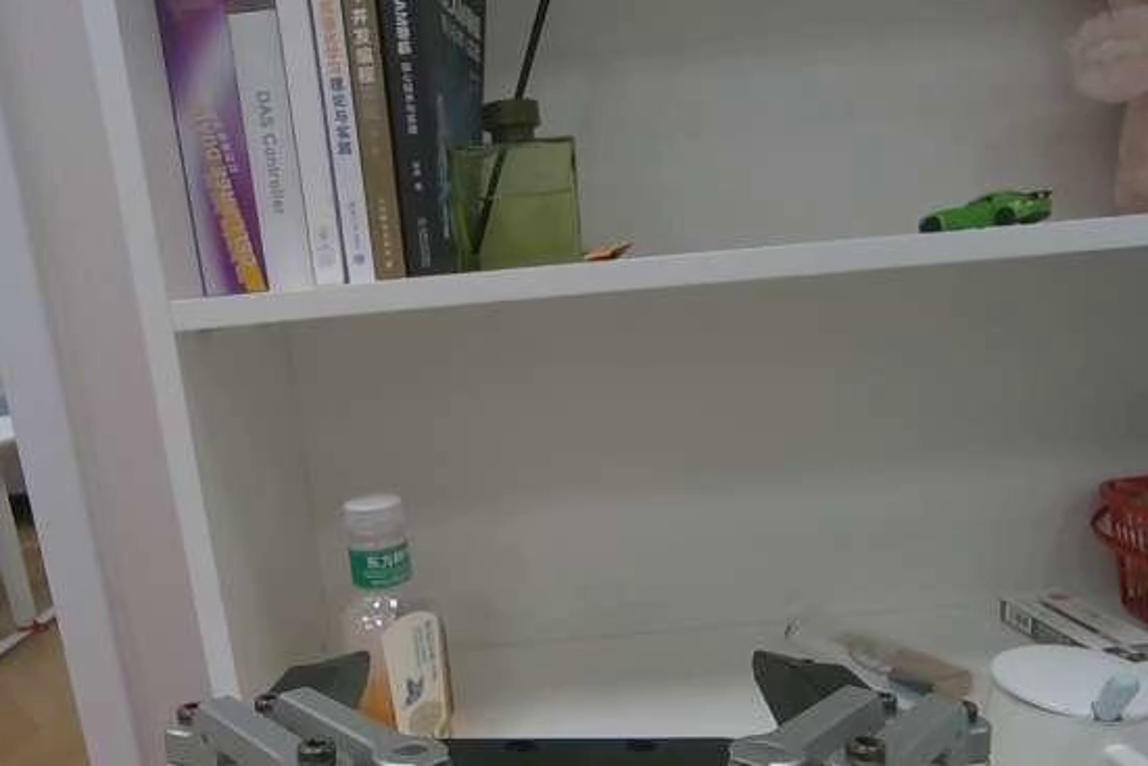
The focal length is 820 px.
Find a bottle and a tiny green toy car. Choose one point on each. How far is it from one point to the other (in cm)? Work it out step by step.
Bottle: pixel (389, 623), depth ≈ 54.9 cm
Tiny green toy car: pixel (1002, 207), depth ≈ 54.2 cm
Difference in the image plane ≈ 49.4 cm
Depth difference = 54.9 - 54.2 = 0.7 cm
Total distance = sqrt(difference in the image plane^2 + depth difference^2) = sqrt(49.4^2 + 0.7^2) = 49.4 cm
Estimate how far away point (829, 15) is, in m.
0.666
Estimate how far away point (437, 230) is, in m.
0.532
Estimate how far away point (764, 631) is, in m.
0.767
